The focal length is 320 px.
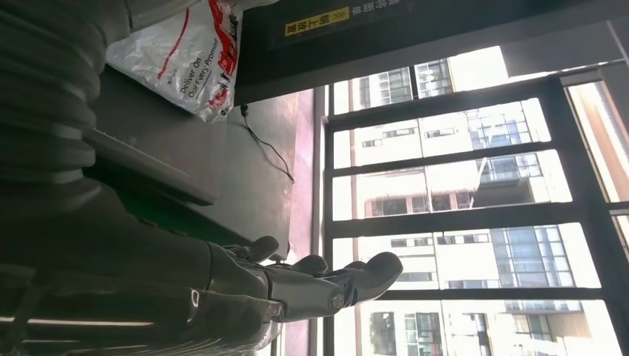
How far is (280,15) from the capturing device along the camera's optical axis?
441 millimetres

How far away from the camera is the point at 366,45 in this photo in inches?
14.72

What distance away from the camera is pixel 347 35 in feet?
1.273

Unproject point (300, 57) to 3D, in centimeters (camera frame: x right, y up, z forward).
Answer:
(-1.6, 15.9, 40.5)

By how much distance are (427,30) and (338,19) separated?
0.112m

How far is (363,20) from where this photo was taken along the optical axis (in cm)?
38.3

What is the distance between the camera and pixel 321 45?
15.66 inches

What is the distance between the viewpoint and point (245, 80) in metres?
0.428

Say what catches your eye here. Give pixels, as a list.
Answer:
- package (185, 52)

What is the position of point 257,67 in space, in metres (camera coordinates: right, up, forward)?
(-0.074, 0.153, 0.426)

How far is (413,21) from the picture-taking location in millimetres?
358

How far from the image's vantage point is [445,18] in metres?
0.344
